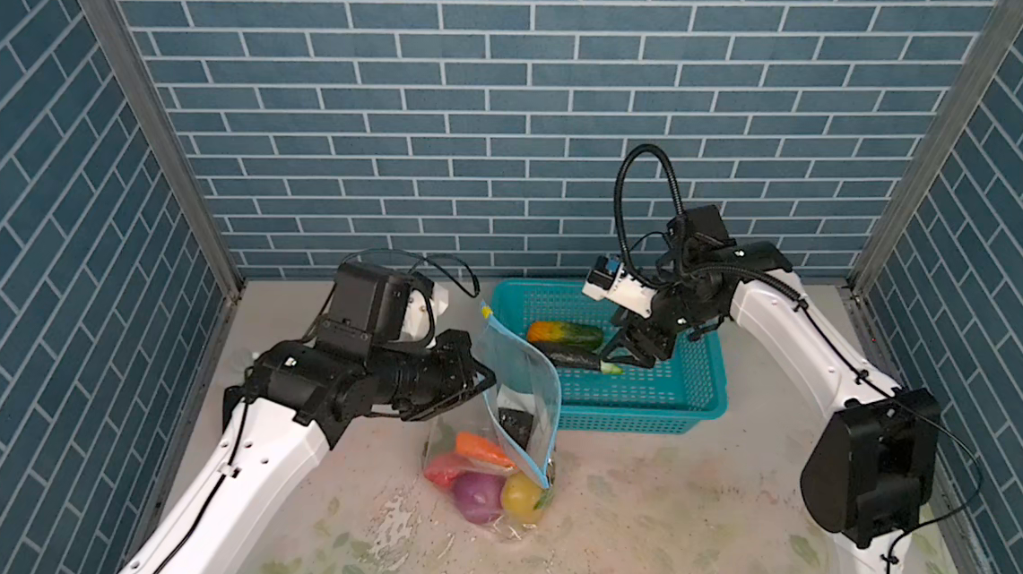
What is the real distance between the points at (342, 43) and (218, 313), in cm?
58.3
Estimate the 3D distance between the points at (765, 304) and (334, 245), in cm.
81.7
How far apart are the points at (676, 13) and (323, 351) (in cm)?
67.2
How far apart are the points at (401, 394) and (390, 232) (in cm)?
63.6
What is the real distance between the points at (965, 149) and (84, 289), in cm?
125.5
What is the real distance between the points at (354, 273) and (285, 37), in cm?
54.3
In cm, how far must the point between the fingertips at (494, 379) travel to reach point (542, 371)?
7.0
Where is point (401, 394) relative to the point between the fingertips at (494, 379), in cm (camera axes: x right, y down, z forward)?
-8.2, 0.7, -12.4
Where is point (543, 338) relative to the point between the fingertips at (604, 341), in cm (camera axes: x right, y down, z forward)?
-8.0, -0.6, 18.1
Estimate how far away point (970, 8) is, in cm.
89.2
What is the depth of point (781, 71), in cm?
96.0
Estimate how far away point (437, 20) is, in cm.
89.7
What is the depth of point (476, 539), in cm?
91.7
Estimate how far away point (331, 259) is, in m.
1.24
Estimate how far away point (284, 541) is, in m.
0.92
